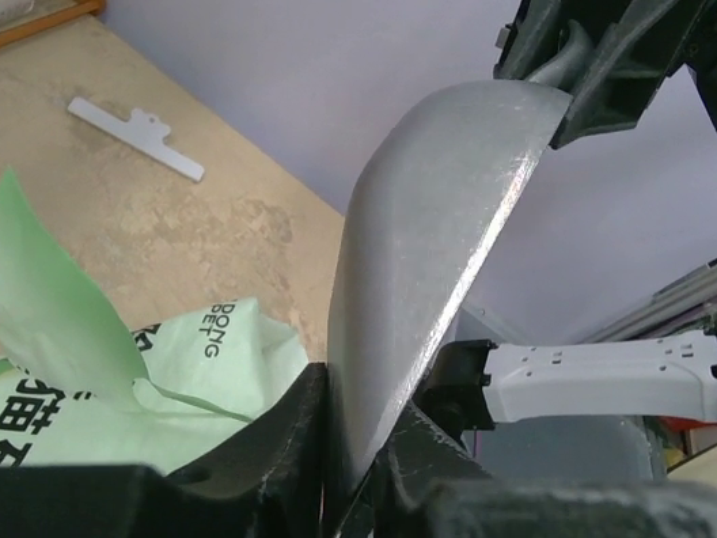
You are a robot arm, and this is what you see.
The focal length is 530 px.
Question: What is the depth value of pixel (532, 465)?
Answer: 70.6 centimeters

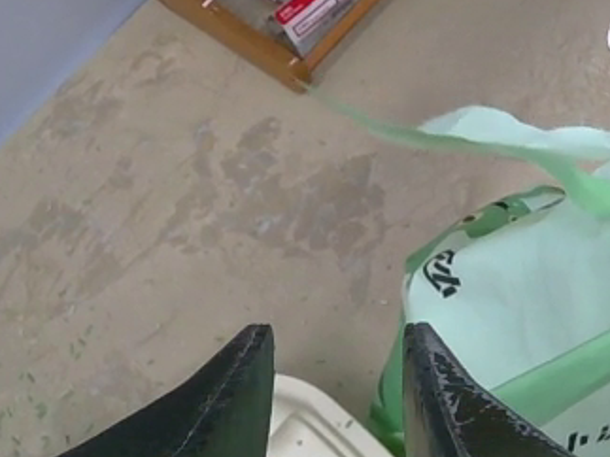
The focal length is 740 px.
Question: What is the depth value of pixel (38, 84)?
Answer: 65.0 centimeters

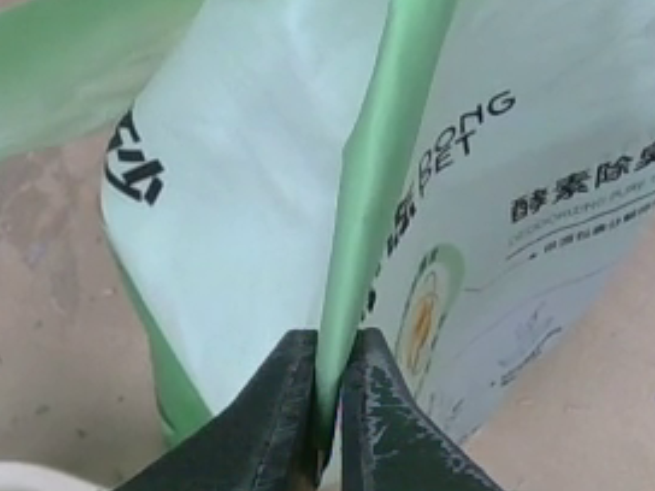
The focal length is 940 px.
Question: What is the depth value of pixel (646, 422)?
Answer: 40.9 centimeters

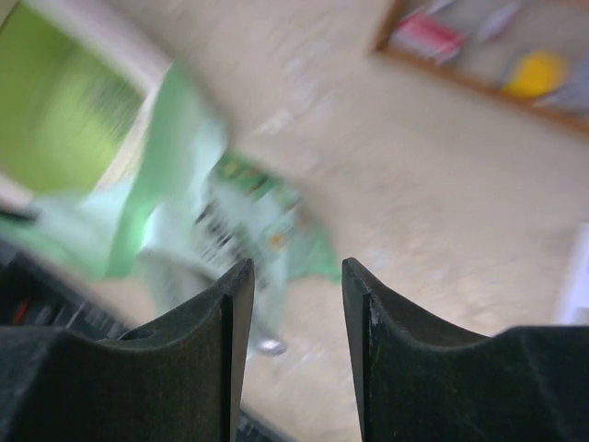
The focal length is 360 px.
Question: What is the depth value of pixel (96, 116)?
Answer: 58.5 centimeters

